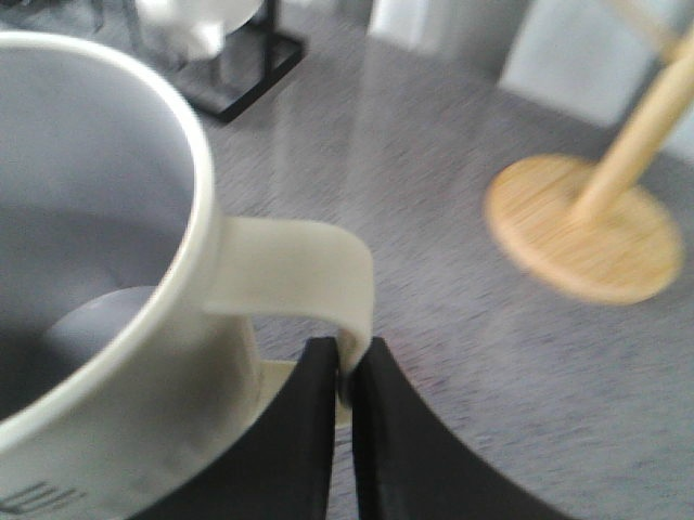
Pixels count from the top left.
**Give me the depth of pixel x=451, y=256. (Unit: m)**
0.313

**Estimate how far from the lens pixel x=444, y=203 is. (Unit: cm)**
33.7

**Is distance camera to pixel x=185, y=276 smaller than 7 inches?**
Yes.

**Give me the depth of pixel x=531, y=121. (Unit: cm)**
39.9

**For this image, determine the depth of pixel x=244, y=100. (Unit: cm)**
35.9

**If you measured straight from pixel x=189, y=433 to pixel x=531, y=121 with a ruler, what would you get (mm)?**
366

